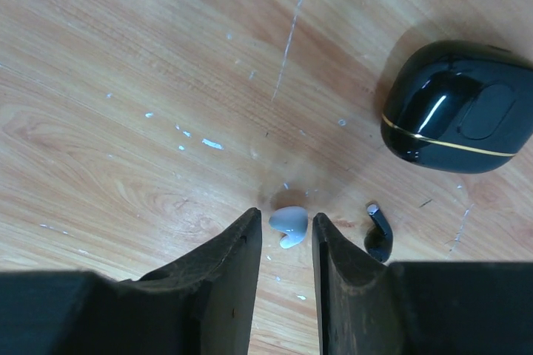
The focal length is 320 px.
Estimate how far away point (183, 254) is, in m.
0.177
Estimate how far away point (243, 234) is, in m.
0.107
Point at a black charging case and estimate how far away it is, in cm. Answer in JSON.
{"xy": [471, 96], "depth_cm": 9.8}
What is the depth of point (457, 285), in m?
0.032
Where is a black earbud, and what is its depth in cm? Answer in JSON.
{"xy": [379, 238], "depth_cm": 16.3}
